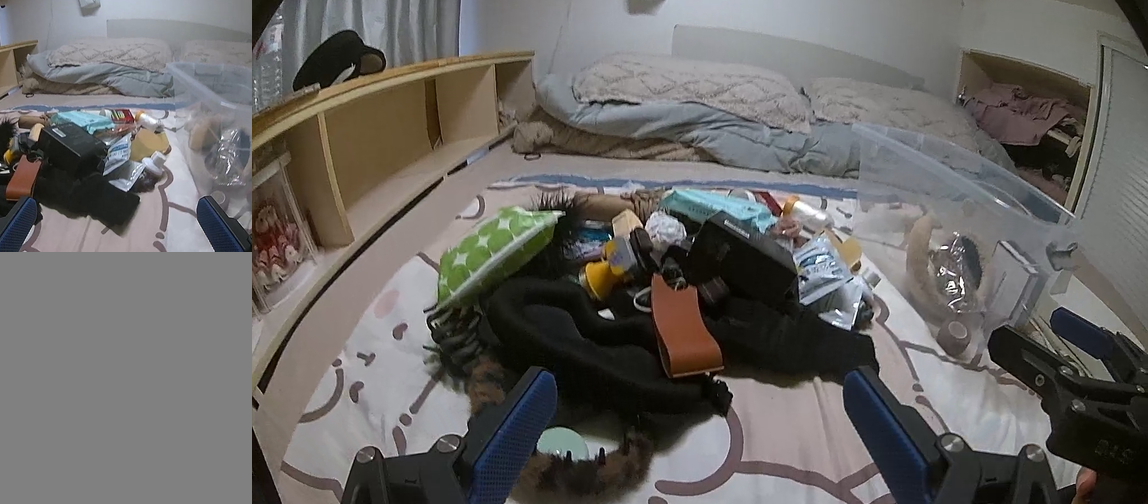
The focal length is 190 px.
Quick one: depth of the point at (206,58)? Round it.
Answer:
Around 90 cm.
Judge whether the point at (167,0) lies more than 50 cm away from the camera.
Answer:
Yep.
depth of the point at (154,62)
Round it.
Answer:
Around 90 cm.
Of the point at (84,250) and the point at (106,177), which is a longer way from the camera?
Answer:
The point at (106,177).
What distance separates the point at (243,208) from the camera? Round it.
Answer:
Around 27 cm.
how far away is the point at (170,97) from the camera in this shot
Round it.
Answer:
Around 89 cm.
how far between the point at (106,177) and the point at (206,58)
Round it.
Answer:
Around 86 cm.
